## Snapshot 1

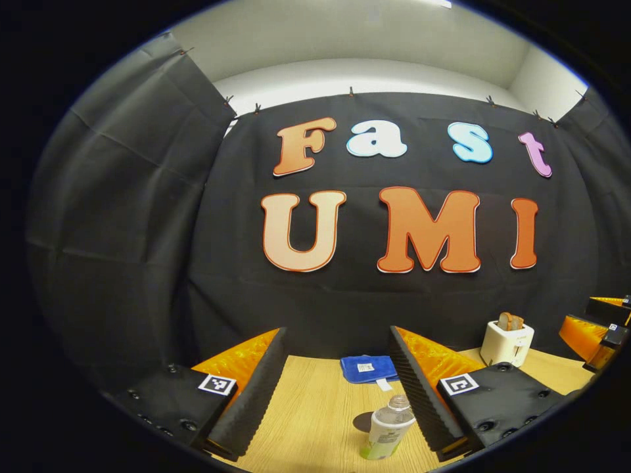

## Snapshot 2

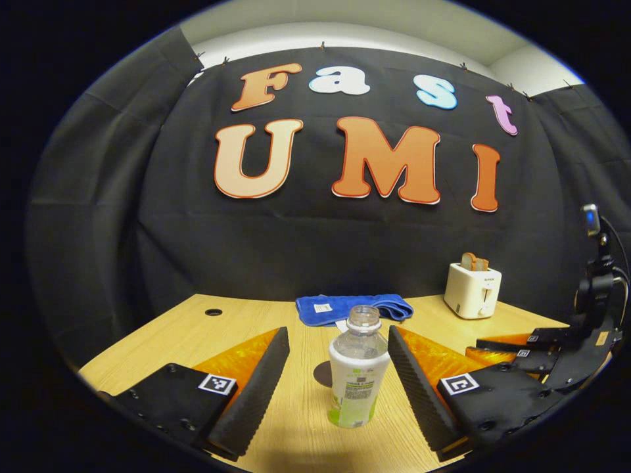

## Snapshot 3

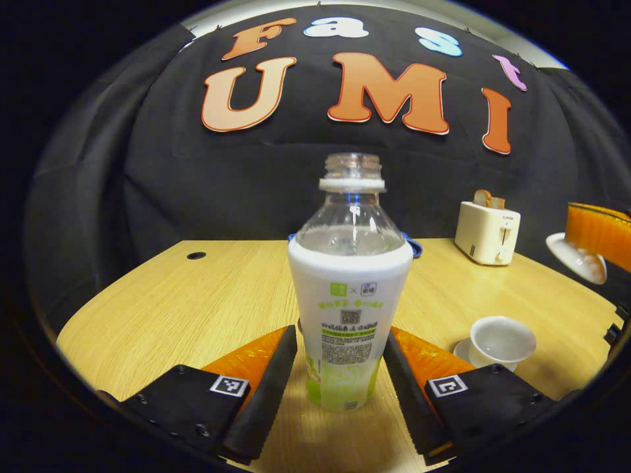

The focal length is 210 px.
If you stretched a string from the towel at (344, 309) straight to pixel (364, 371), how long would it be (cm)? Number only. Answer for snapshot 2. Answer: 40.6
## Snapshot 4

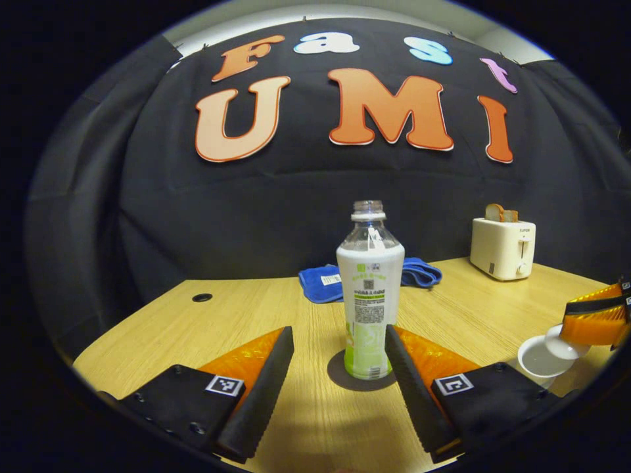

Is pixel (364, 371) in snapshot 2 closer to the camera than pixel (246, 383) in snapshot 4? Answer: no
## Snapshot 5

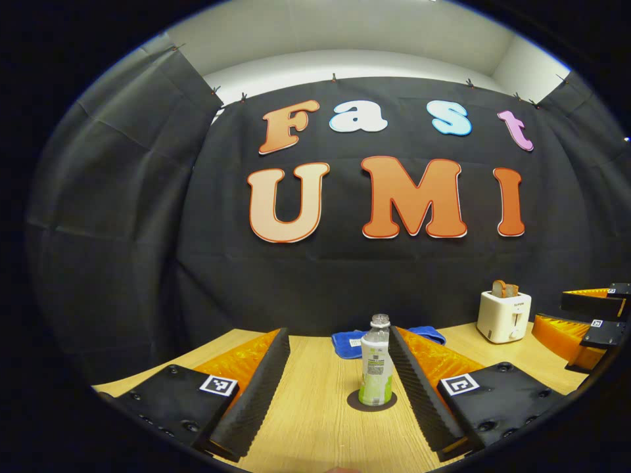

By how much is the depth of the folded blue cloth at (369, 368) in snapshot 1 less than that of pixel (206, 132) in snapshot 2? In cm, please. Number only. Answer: 8.4
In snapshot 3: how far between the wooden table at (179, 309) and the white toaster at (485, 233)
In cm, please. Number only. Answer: 63.2
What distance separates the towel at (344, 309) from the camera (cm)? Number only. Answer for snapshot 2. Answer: 54.5
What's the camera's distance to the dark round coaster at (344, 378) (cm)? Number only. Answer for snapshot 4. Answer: 18.3
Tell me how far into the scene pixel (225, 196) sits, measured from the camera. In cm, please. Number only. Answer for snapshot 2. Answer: 59.5
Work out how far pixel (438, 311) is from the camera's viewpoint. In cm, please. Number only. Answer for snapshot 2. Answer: 48.8
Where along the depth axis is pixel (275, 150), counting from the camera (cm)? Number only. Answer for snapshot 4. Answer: 47.1
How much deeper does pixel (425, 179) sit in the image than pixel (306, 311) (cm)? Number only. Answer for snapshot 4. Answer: 11.3
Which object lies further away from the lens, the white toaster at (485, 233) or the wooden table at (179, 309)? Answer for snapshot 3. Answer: white toaster
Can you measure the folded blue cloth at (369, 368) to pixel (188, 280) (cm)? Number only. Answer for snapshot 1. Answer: 76.9
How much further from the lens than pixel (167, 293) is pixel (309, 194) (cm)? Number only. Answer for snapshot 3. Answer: 23.7
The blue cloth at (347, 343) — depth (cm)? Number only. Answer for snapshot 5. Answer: 54.1
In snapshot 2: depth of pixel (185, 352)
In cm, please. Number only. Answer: 29.5
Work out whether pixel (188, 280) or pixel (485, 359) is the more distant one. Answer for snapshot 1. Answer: pixel (188, 280)
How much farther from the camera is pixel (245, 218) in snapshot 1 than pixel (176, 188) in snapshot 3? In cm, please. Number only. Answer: 20.2
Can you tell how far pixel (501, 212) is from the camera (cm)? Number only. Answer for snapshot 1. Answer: 49.8
